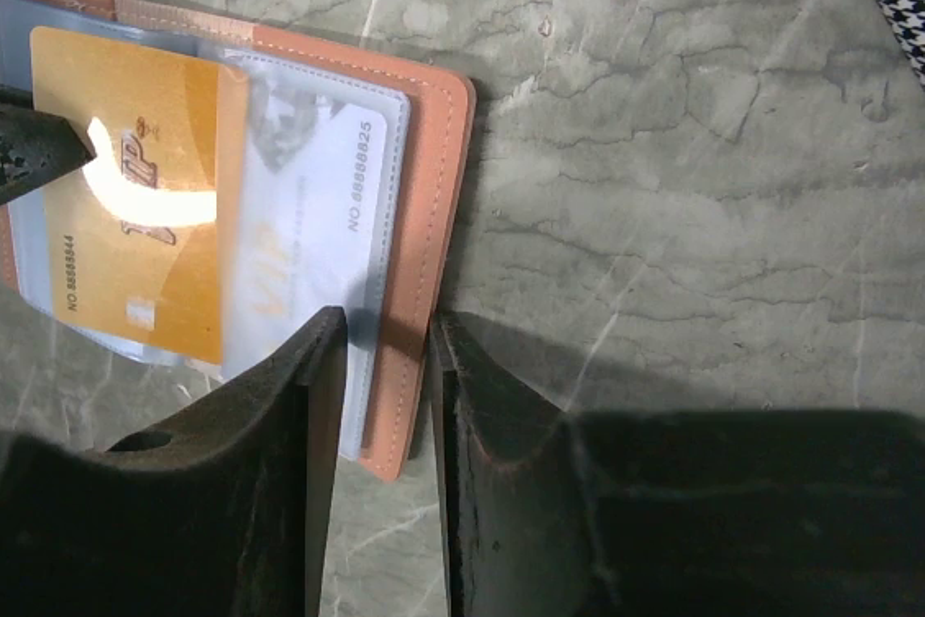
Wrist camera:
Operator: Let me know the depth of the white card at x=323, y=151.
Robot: 14.3 cm
